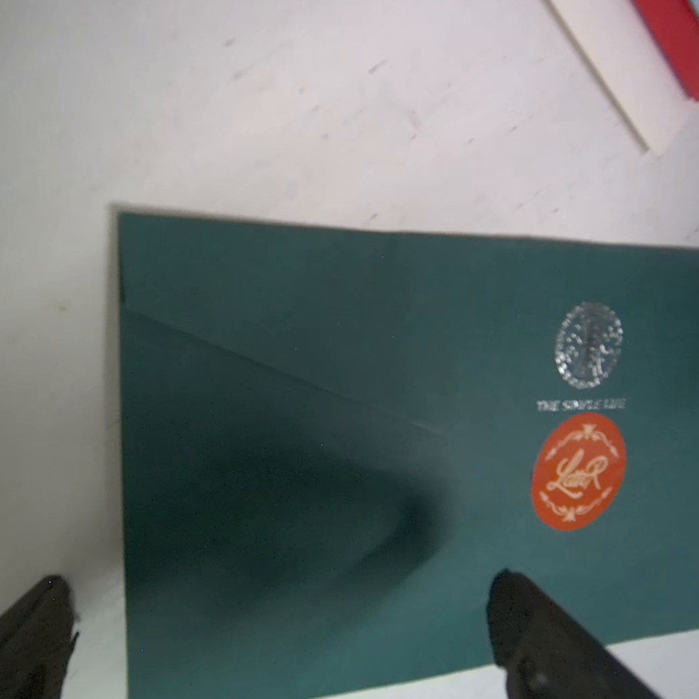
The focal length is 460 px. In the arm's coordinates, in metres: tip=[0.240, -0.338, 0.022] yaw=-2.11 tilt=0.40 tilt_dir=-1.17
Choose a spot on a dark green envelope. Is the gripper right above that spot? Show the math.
Dark green envelope: at (340, 374)
Going straight down, the gripper lands at: (280, 565)
Gap right in the picture ≈ 0.013 m
Gap up in the picture ≈ 0.042 m
Picture right, in the arm's axes = (cos(yaw), sin(yaw)) = (cos(-2.11), sin(-2.11)) = (-0.513, -0.858)
Picture up, in the arm's axes = (-sin(yaw), cos(yaw)) = (0.858, -0.513)
Move = gap right * picture right + gap up * picture up = 0.013 * (-0.513, -0.858) + 0.042 * (0.858, -0.513) = (0.029, -0.033) m
Target = tip + move = (0.240, -0.338) + (0.029, -0.033) = (0.269, -0.371) m
Length of the move = sqrt(0.029^2 + (-0.033)^2) = 0.044 m
Lined up (within 0.02 m)? 0.044 >= 0.02, so no
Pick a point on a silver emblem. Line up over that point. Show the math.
Silver emblem: at (589, 340)
Going straight down, the gripper lands at: (280, 565)
Gap right in the picture ≈ 0.080 m
Gap up in the picture ≈ 0.046 m
Picture right, in the arm's axes = (cos(yaw), sin(yaw)) = (cos(-2.11), sin(-2.11)) = (-0.513, -0.858)
Picture up, in the arm's axes = (-sin(yaw), cos(yaw)) = (0.858, -0.513)
Move = gap right * picture right + gap up * picture up = 0.080 * (-0.513, -0.858) + 0.046 * (0.858, -0.513) = (-0.002, -0.092) m
Target = tip + move = (0.240, -0.338) + (-0.002, -0.092) = (0.238, -0.430) m
Length of the move = sqrt((-0.002)^2 + (-0.092)^2) = 0.092 m
Lined up before the move (within 0.02 m)? 0.092 >= 0.02, so no
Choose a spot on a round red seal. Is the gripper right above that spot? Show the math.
Round red seal: at (580, 468)
Going straight down, the gripper lands at: (280, 565)
Gap right in the picture ≈ 0.081 m
Gap up in the picture ≈ 0.014 m
Picture right, in the arm's axes = (cos(yaw), sin(yaw)) = (cos(-2.11), sin(-2.11)) = (-0.513, -0.858)
Picture up, in the arm's axes = (-sin(yaw), cos(yaw)) = (0.858, -0.513)
Move = gap right * picture right + gap up * picture up = 0.081 * (-0.513, -0.858) + 0.014 * (0.858, -0.513) = (-0.030, -0.077) m
Target = tip + move = (0.240, -0.338) + (-0.030, -0.077) = (0.210, -0.415) m
Length of the move = sqrt((-0.030)^2 + (-0.077)^2) = 0.083 m
Lined up (within 0.02 m)? 0.083 >= 0.02, so no
